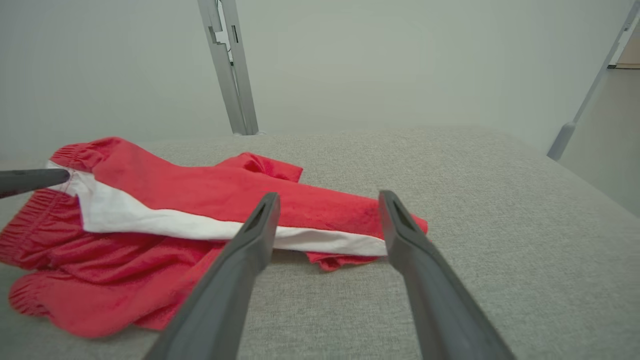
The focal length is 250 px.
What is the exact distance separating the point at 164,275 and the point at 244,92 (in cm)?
56.8

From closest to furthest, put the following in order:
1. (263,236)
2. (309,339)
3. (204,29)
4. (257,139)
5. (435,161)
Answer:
1. (263,236)
2. (309,339)
3. (435,161)
4. (257,139)
5. (204,29)

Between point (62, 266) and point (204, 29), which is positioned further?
point (204, 29)

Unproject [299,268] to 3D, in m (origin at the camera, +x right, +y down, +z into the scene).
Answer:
(-0.015, 0.069, 0.189)

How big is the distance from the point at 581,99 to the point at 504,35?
1.129ft

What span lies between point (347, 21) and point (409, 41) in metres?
0.158

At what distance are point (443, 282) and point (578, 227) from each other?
0.264 m

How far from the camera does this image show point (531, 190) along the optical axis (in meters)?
0.266

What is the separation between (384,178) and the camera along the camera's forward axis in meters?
0.282

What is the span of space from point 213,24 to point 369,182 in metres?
0.541

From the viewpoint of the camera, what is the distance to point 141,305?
0.146 metres

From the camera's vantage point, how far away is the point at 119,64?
585 millimetres

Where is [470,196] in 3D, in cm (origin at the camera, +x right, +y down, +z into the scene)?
(15.7, 1.8, 25.6)

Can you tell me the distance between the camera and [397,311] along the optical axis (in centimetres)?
16.4

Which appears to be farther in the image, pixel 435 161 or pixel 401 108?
pixel 401 108

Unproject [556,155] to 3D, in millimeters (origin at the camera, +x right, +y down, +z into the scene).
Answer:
(753, -76, 763)

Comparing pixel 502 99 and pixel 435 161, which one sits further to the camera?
pixel 502 99

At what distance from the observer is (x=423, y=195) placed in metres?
0.257

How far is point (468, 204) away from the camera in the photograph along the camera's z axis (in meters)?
0.246

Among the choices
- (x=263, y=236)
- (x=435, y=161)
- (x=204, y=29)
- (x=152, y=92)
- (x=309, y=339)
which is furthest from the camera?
(x=152, y=92)

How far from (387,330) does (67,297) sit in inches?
8.02

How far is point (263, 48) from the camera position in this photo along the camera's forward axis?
0.586 m

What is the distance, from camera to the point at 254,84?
63.3 cm
